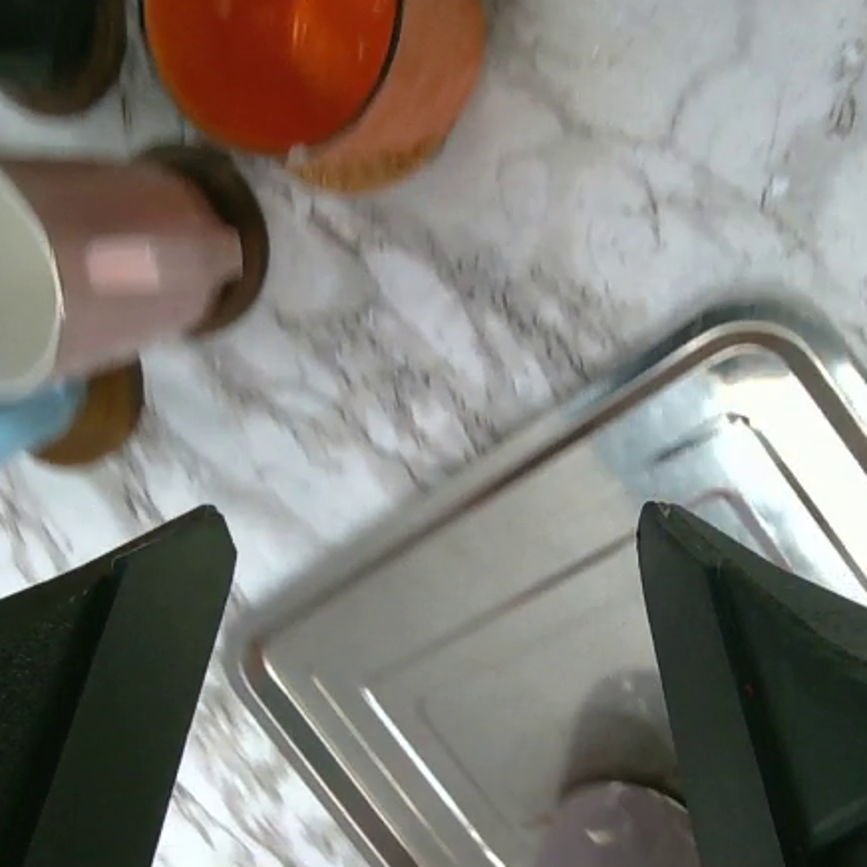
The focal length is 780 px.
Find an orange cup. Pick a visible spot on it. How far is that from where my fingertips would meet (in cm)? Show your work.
Where the fingertips would meet: at (432, 523), depth ≈ 14.9 cm
Orange cup: at (329, 56), depth ≈ 30.4 cm
Forward = object depth - fingertip depth = 30.4 - 14.9 = 15.5 cm
Right of the fingertips ≈ -4.8 cm
Down from the fingertips ≈ -16.3 cm
Straight-line distance = sqrt(forward^2 + right^2 + down^2) = sqrt(15.5^2 + (-4.8)^2 + (-16.3)^2) = 23.0 cm
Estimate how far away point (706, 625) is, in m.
0.11
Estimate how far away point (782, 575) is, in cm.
10.4
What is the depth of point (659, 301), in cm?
30.1
